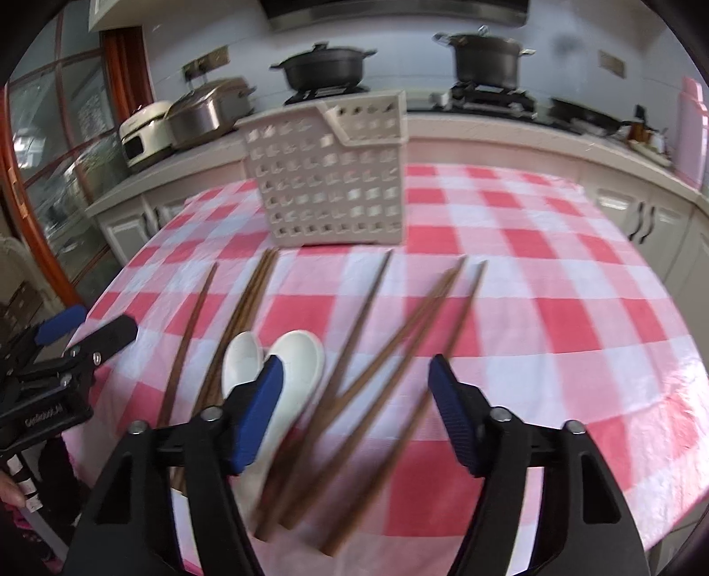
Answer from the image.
dist the point at (390, 225) to the point at (378, 362) (mm)? Number only.
140
The point at (360, 107) is how far from the point at (304, 404) (mm)? Number only.
278
The point at (204, 107) from the point at (373, 210), distance (mm)? Number only.
765
Where along the depth axis is the point at (304, 404), counting from the camera (mm)? Number only.
154
